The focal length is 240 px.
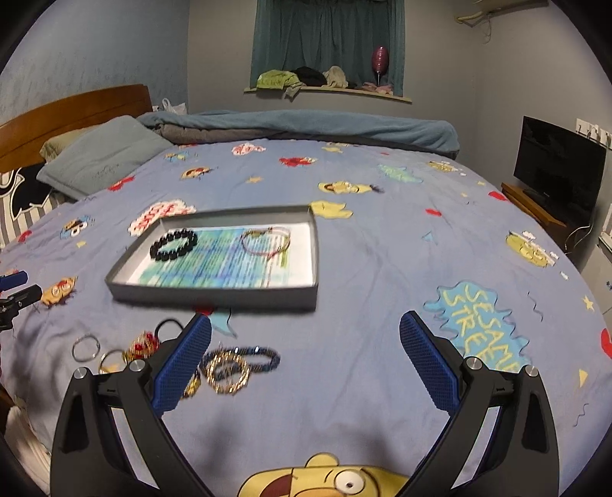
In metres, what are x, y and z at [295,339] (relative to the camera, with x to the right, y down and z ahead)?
(-0.007, 0.087, 0.221)

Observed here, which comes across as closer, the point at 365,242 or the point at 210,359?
the point at 210,359

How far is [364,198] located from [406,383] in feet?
1.329

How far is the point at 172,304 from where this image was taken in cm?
25.1

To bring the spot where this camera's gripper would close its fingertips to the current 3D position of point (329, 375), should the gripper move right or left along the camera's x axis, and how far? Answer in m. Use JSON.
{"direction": "right", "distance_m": 0.022}

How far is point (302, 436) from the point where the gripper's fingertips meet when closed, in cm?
10.7

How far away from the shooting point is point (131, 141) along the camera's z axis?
84.9cm

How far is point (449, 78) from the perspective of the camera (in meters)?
1.492

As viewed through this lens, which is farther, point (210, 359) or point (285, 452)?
point (210, 359)

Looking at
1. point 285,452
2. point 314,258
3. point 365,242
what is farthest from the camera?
point 365,242

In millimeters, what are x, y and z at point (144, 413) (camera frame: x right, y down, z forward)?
(-42, 44, 41)

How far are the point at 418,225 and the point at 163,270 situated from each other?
44.1 cm

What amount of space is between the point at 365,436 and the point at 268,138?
3.969ft

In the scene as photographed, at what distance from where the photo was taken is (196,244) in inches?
14.36

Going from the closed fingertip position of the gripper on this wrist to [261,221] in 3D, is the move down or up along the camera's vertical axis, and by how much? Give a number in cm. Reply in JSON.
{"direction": "up", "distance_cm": 8.5}

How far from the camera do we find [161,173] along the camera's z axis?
0.706m

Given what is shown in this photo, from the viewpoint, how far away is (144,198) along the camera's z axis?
0.537 m

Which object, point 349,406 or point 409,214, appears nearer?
point 349,406

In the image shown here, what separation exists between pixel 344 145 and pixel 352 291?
0.923 meters

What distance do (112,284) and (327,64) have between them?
2831 millimetres

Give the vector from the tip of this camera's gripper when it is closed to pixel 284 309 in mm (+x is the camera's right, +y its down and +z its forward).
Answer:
(-22, 28, 123)

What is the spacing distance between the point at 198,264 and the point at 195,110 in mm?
2440

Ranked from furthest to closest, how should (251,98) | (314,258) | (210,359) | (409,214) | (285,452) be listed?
(251,98) > (409,214) > (314,258) > (210,359) > (285,452)

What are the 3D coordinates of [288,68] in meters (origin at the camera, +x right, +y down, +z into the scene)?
(-0.167, -2.057, 2.066)

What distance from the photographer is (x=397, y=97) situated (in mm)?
1756

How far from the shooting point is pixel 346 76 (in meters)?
2.066

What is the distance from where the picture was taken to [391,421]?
144 millimetres
